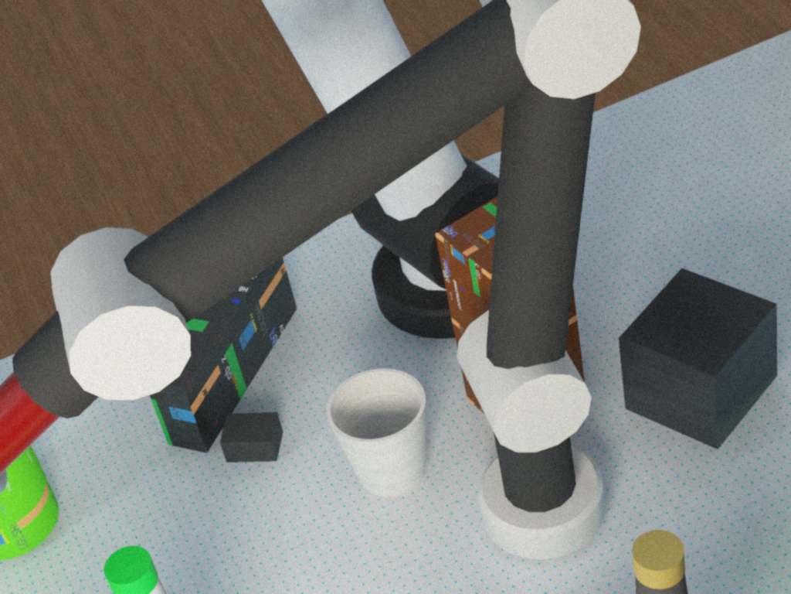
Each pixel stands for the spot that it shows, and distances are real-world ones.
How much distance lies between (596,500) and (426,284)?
28.6 centimetres

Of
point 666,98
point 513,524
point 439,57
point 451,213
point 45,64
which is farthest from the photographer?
point 45,64

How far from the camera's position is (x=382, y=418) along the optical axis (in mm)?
1336

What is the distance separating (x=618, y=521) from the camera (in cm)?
126.0

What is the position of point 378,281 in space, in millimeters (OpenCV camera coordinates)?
(-16, -13, 1457)

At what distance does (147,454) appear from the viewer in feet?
4.578

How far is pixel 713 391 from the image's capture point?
1253 mm

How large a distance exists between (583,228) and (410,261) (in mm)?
202

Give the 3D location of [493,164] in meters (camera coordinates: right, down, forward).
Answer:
(0.097, -0.131, 1.611)

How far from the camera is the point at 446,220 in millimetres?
1352

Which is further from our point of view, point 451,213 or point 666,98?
point 666,98

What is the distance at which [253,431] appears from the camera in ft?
4.463

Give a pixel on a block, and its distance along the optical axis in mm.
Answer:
(251, 437), 1356 mm

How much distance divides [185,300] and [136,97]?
8.043 feet

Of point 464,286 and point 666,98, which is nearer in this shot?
point 464,286

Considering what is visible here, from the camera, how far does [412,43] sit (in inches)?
131.69

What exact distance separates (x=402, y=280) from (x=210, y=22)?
2195 millimetres

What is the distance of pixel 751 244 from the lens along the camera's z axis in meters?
1.466
